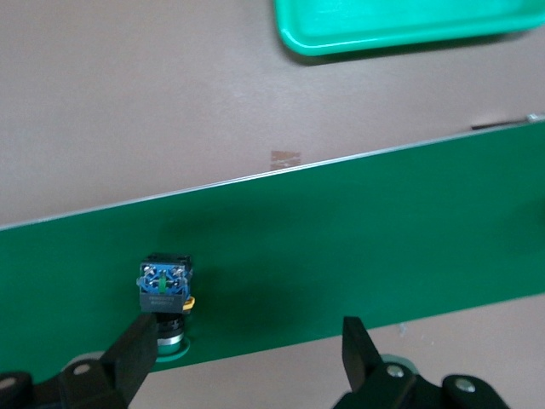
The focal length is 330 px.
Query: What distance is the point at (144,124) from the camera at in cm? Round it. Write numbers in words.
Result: Thirty-two centimetres
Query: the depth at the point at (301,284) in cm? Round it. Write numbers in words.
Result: Twenty-eight centimetres
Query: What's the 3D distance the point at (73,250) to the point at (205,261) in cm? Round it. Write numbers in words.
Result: Eleven centimetres
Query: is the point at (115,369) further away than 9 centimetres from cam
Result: Yes
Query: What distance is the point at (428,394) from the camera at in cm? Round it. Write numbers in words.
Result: Ten centimetres
